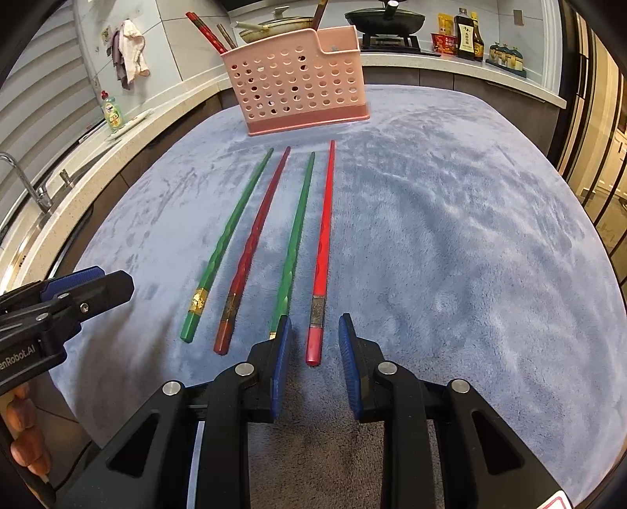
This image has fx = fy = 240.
Compared with the surface at (380,174), is the surface at (192,188) closer to the camera? No
I need the actual distance from the surface at (229,74) to the surface at (290,259), not the on-screen one. 29.4 centimeters
What's the distance to the surface at (290,259) from the camera position? 16.1 centimeters
Guess how far the surface at (305,333) is from the lens. 13.0 centimeters
Tell me how far into the scene the surface at (398,415) sits, measured from the camera. 5.6 centimeters
